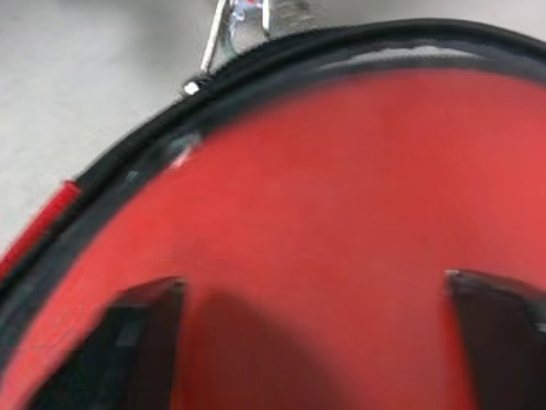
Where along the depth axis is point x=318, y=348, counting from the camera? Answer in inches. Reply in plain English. The camera is separated from point x=318, y=348 by 4.0in.
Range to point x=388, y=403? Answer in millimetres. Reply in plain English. Relative to the camera, point x=388, y=403 sits at a depth of 96mm.
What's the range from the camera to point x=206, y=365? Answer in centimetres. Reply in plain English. Looking through the camera, point x=206, y=365 is about 10.0cm away.
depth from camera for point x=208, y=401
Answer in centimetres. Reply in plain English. The distance from the camera to point x=208, y=401 is 9.6cm.
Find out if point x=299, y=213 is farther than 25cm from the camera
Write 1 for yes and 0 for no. 0
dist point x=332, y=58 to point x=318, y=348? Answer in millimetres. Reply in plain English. The distance from point x=332, y=58 to point x=318, y=348 is 73mm.
